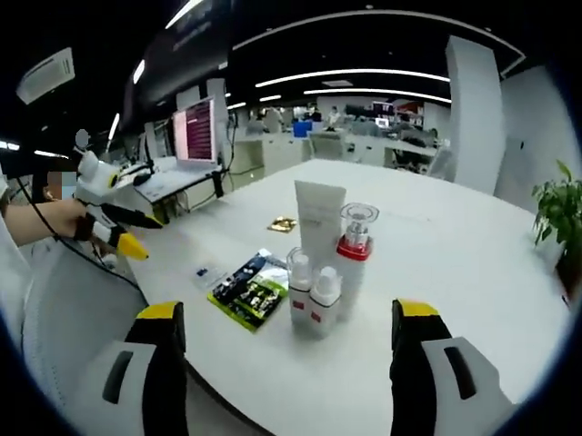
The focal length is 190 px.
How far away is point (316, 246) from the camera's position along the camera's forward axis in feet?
0.76

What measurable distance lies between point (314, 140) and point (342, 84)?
4.05m

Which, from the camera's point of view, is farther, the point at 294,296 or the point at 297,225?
the point at 297,225

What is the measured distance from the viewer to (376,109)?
4142mm

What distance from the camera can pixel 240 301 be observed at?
290 mm

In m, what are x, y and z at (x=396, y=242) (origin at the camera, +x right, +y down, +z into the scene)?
(0.251, 0.056, 0.395)

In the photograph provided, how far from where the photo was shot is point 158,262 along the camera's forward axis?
1.261ft

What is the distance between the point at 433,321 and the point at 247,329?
0.817 ft

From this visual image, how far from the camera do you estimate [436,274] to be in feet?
0.94

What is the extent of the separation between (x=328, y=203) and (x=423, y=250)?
0.32m

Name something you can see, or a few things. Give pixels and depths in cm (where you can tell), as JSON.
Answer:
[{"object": "round white table", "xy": [455, 254]}, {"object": "red collar", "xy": [355, 241], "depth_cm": 19.5}, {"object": "tall white tube", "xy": [319, 218], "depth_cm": 21.5}]

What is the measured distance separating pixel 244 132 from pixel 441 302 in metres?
4.28

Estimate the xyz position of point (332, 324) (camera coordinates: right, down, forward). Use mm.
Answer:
(59, 140, 223)

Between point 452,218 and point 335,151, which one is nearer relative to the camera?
point 452,218

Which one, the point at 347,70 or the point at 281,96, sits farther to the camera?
the point at 281,96

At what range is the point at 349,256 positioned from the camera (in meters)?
0.20

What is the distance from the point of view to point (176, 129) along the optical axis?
0.67m

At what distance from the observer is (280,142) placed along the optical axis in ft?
9.10
